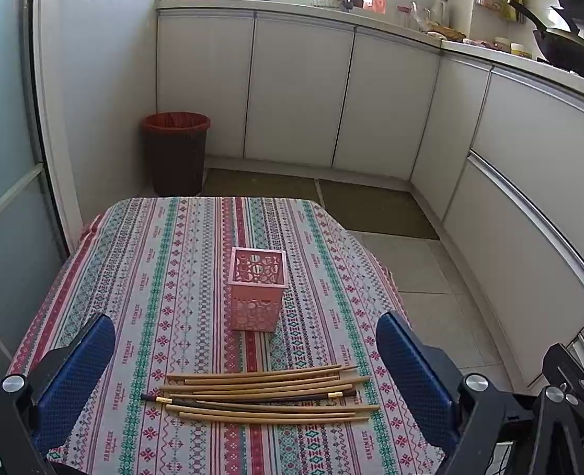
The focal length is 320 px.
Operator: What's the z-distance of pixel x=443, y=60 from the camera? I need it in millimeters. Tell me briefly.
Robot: The camera is separated from pixel x=443, y=60 by 1128 mm.
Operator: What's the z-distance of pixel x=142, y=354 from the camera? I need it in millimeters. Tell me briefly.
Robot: The camera is separated from pixel x=142, y=354 by 391 mm.
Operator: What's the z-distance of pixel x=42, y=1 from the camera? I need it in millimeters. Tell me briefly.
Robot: The camera is separated from pixel x=42, y=1 by 275 mm.
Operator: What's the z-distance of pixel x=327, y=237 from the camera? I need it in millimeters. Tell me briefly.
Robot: The camera is separated from pixel x=327, y=237 by 695 mm.
